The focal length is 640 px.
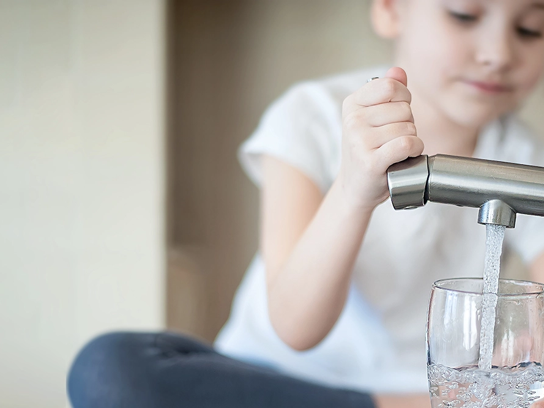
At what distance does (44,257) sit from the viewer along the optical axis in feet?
5.95

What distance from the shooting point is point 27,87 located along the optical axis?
1.78 meters

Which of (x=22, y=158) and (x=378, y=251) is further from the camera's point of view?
(x=22, y=158)

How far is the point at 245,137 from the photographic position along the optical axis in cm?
226

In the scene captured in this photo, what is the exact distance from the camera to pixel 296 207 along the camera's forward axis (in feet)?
3.20

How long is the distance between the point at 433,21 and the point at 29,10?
4.12 ft

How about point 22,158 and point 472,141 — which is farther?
point 22,158

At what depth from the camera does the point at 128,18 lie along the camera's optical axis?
5.70 feet

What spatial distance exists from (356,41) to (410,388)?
143cm

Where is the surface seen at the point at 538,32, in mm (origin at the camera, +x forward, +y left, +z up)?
(960, -401, 259)

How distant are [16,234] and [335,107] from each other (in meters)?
1.13

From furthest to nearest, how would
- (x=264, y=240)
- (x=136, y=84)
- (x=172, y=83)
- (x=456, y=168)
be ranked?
(x=172, y=83) → (x=136, y=84) → (x=264, y=240) → (x=456, y=168)

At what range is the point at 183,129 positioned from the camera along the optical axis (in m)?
2.27

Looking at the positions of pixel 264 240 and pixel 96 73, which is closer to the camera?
pixel 264 240

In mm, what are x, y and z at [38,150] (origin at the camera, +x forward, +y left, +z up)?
(1789, 654, 149)

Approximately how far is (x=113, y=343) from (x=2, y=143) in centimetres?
109

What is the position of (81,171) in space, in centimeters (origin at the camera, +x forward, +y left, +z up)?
(177, 53, 9)

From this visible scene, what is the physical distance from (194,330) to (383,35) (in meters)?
1.31

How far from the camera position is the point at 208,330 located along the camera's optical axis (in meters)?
2.29

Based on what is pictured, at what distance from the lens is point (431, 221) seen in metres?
1.09

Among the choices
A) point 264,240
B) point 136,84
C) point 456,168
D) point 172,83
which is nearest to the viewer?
point 456,168

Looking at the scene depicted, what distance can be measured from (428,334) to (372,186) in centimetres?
13

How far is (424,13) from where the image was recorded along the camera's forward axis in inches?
38.1
